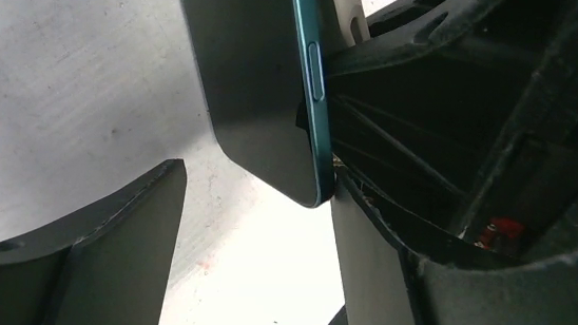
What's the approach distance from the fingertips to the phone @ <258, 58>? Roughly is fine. Approx. 0.02 m.
